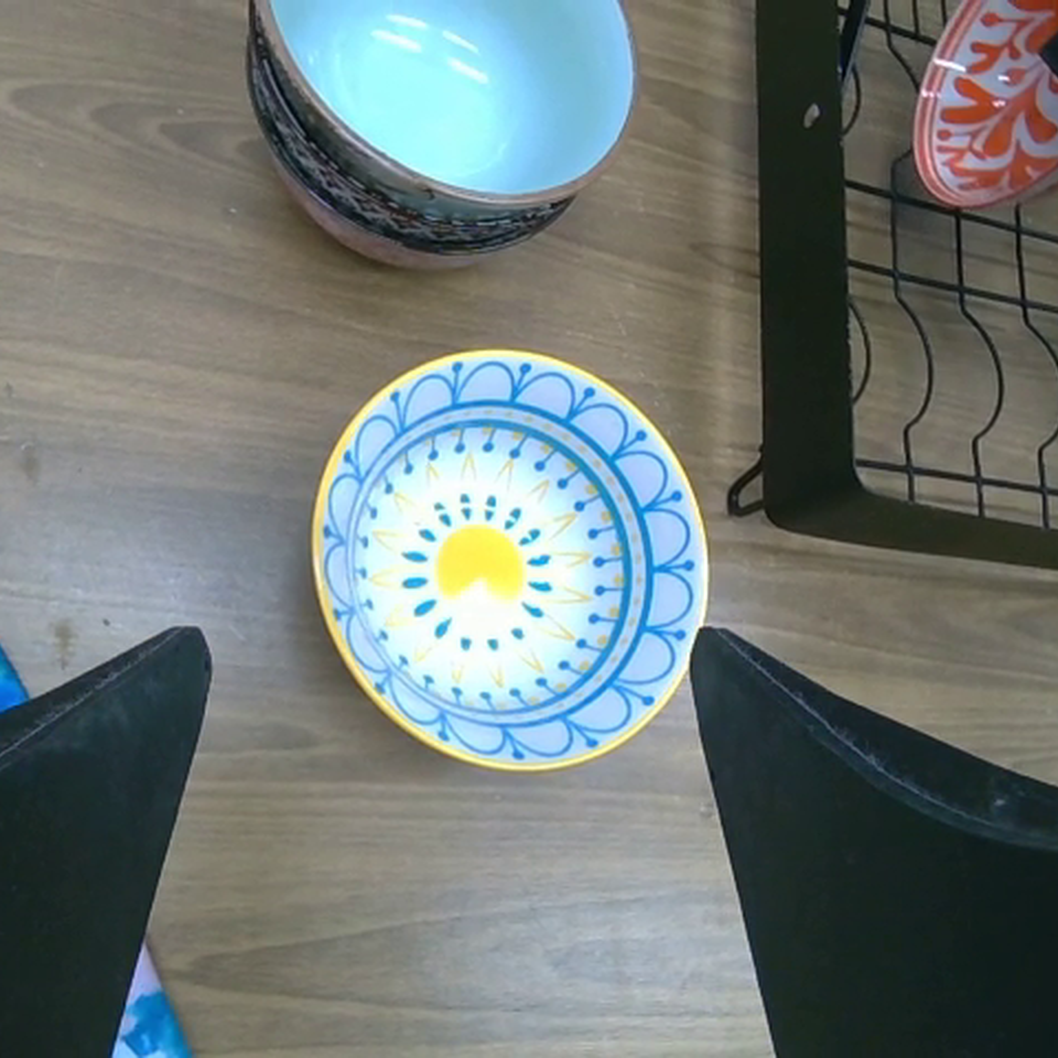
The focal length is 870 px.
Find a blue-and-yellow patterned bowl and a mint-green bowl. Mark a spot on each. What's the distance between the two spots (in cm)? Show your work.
Blue-and-yellow patterned bowl: at (505, 558), depth: about 29.4 cm
Mint-green bowl: at (439, 100), depth: about 28.1 cm
Offset in the image plane: about 15.2 cm
Depth offset = 29.4 - 28.1 = 1.3 cm
Straight-line distance = sqrt(offset in the image plane^2 + depth offset^2) = sqrt(15.2^2 + 1.3^2) = 15.3 cm
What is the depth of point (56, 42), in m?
0.306
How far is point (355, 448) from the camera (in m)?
0.241
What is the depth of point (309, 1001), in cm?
27.2
